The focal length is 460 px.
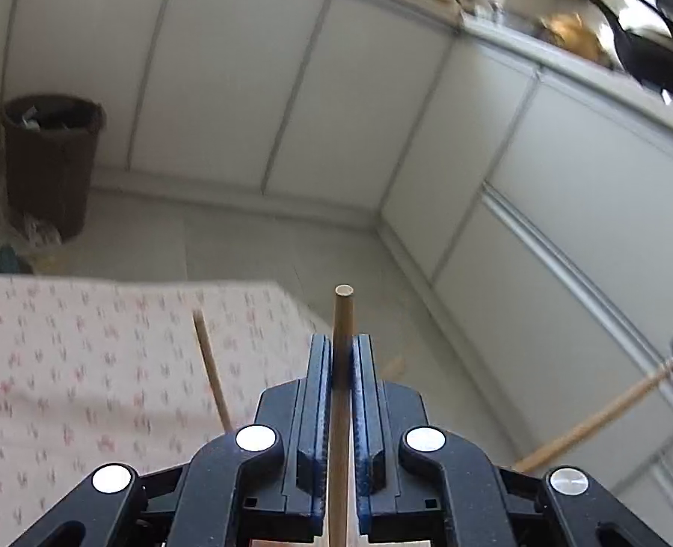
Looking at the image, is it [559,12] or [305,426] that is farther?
[559,12]

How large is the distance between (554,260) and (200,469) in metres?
0.931

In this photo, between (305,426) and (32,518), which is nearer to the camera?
(305,426)

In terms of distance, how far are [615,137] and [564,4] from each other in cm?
104.5

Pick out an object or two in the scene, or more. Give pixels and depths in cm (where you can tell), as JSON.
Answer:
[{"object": "dark waste bin", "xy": [51, 160], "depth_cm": 80.9}, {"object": "wooden chopstick", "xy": [341, 467]}, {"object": "pink floral cloth", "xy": [45, 422], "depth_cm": 38.5}]

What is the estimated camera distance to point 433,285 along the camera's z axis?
4.071ft

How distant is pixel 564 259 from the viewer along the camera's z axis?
33.42 inches

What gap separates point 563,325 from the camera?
842 mm

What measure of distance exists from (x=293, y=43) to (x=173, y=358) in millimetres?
905

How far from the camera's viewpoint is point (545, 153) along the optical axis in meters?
0.903

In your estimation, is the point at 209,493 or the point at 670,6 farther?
the point at 670,6

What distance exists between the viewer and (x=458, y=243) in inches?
45.60

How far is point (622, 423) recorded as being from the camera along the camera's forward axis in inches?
26.95

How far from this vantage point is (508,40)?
0.981 m

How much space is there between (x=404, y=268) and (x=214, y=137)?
0.683 m

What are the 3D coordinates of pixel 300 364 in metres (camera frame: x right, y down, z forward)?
(-0.047, 0.117, 0.590)

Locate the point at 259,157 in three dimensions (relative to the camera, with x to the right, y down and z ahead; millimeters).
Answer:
(-220, -329, 1280)

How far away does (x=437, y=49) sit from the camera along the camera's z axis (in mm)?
1213
